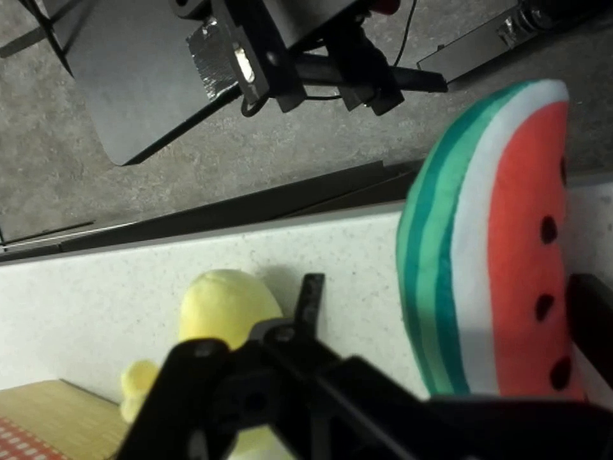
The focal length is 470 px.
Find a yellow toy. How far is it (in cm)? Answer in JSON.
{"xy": [228, 301], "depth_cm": 20.2}
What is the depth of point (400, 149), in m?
1.130
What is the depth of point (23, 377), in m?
0.441
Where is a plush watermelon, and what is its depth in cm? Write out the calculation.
Pixel: (481, 270)
Opposite edges: (397, 247), (557, 239)
Size in the image = √((557 − 397)² + (247 − 239)²) = 160 px
Real size ≈ 4.6 cm
Depth = focal length × real size ÷ size in the image = 470 × 4.6 ÷ 160 = 13.5 cm
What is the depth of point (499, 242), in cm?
12.5
